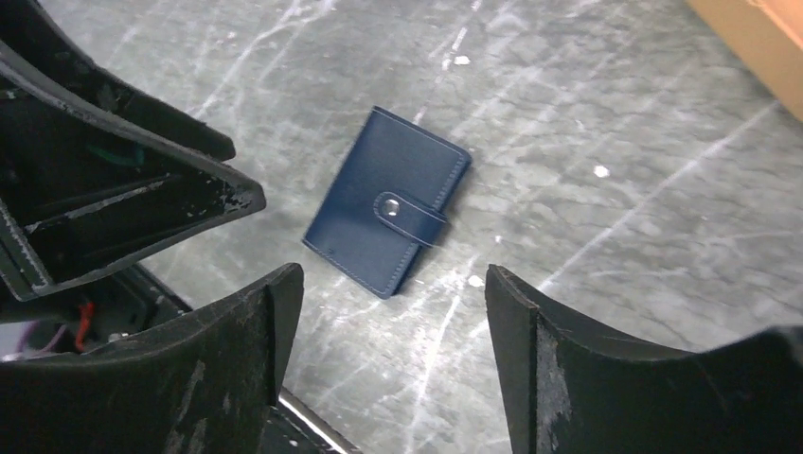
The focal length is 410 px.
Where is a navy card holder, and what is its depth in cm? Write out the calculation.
Position in the image: (380, 218)
Edges: (350, 277), (427, 131)
Span in pixels = sqrt((427 - 350)^2 + (277 - 131)^2) = 165 px
Actual span ≈ 10.3 cm
Depth = focal length * actual span / span in pixels = 410 * 10.3 / 165 = 25.6 cm
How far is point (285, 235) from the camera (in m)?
0.302
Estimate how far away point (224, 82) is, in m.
0.340
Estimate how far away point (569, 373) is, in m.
0.074
